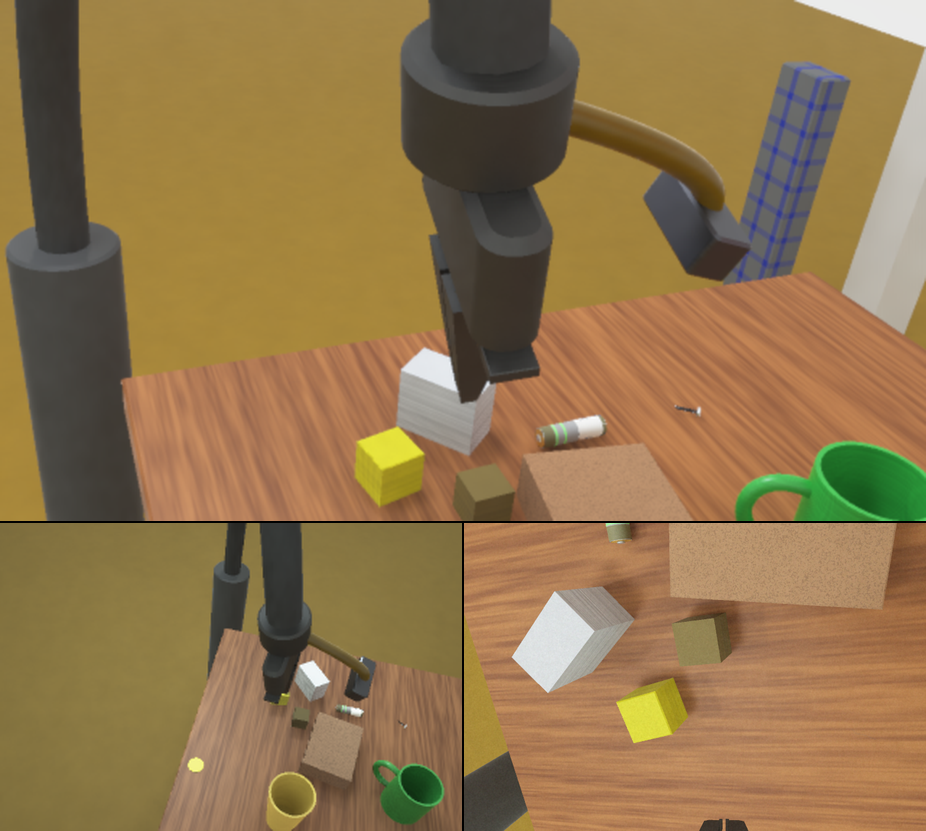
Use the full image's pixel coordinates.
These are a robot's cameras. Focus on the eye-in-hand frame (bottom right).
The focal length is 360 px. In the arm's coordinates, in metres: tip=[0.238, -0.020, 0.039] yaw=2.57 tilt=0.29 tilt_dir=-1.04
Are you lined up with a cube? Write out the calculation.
Cube: pixel (702, 639)
Where the gripper would land: (776, 693)
Gap right in the picture ≈ -0.042 m
Gap up in the picture ≈ 0.040 m
Picture right, in the arm's axes = (cos(yaw), sin(yaw)) = (cos(2.57), sin(2.57)) = (-0.841, 0.541)
Picture up, in the arm's axes = (-sin(yaw), cos(yaw)) = (-0.541, -0.841)
Move = gap right · picture right + gap up · picture up = -0.042 · (-0.841, 0.541) + 0.040 · (-0.541, -0.841) = (0.014, -0.056) m
Target = tip + move = (0.238, -0.020) + (0.014, -0.056) = (0.252, -0.076) m
Distance to move = √(0.014² + (-0.056)²) = 0.058 m
Lined up (within 0.02 m)? 0.058 ≥ 0.02, so no
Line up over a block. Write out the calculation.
Block: pixel (652, 710)
Where the gripper would land: (776, 693)
Gap right in the picture ≈ -0.074 m
Gap up in the picture ≈ -0.008 m
Picture right, in the arm's axes = (cos(yaw), sin(yaw)) = (cos(2.57), sin(2.57)) = (-0.841, 0.541)
Picture up, in the arm's axes = (-sin(yaw), cos(yaw)) = (-0.541, -0.841)
Move = gap right · picture right + gap up · picture up = -0.074 · (-0.841, 0.541) + (-0.008) · (-0.541, -0.841) = (0.067, -0.033) m
Target = tip + move = (0.238, -0.020) + (0.067, -0.033) = (0.305, -0.053) m
Distance to move = √(0.067² + (-0.033)²) = 0.075 m
Lined up to begin with (within 0.02 m)? 0.075 ≥ 0.02, so no
